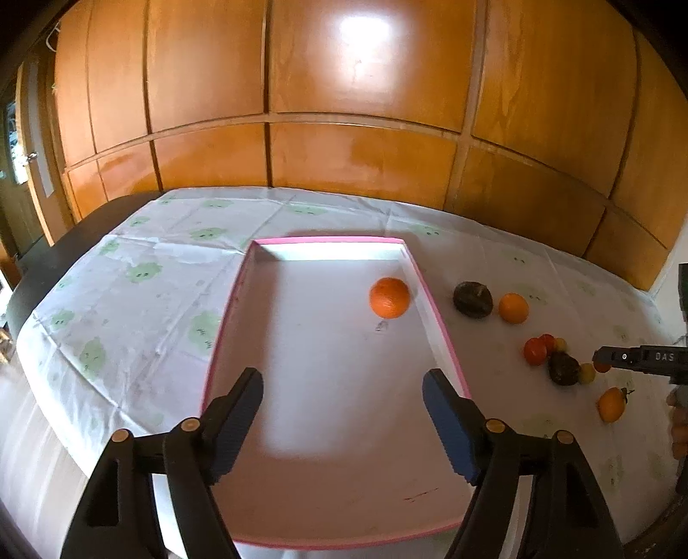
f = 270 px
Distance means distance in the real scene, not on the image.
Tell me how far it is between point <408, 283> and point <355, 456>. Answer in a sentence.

That's roughly 0.194 meters.

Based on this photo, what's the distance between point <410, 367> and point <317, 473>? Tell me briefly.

Close to 0.117 meters.

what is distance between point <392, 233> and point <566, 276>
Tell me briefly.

0.347 meters

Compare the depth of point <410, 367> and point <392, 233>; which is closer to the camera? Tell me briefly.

Should be point <410, 367>.

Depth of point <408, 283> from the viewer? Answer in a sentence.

The depth is 0.292 meters.

